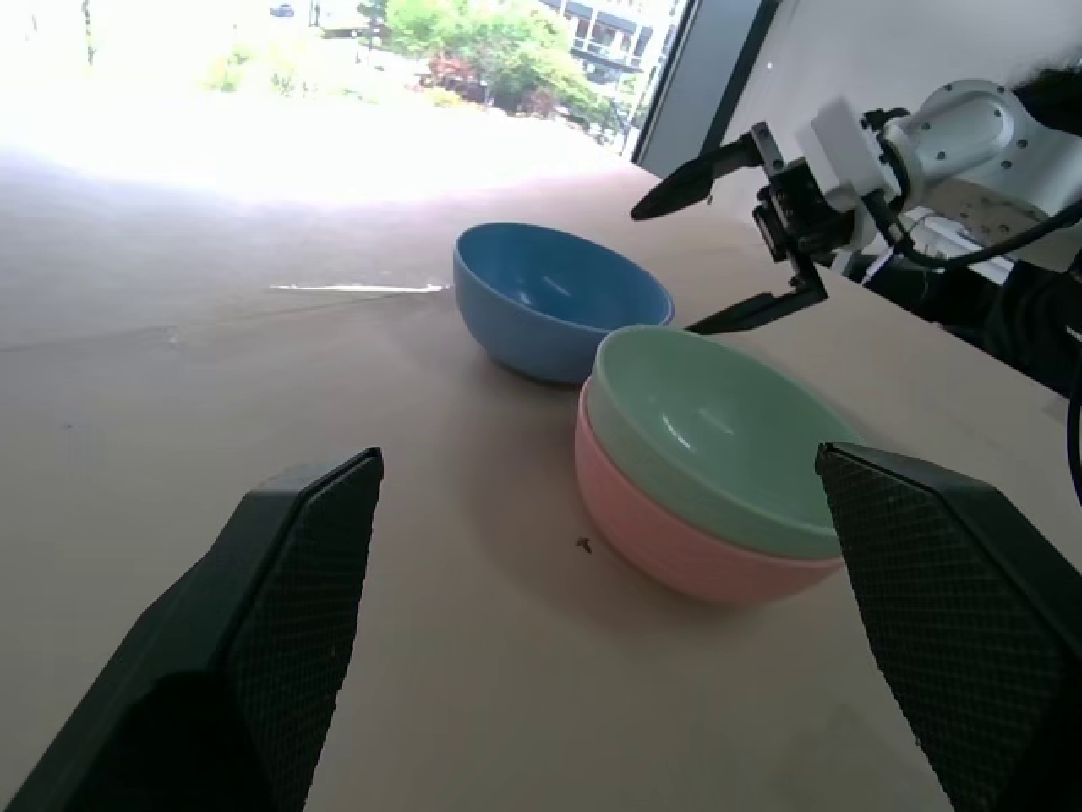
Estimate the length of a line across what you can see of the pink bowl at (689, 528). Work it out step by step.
True size ≈ 9.6 cm
Edge pixels: (575, 449), (787, 595)
Size in pixels = √((787 − 575)² + (595 − 449)²) = 257 px
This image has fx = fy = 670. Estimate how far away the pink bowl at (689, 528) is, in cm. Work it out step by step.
Depth = focal length × true size / size in pixels = 670 × 9.6 / 257 = 25.0 cm
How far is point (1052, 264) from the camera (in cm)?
37.5
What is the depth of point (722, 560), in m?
0.234
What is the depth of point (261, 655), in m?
0.063
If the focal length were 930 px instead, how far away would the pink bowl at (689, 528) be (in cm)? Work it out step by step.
Depth = focal length × true size / size in pixels = 930 × 9.6 / 257 = 34.7 cm
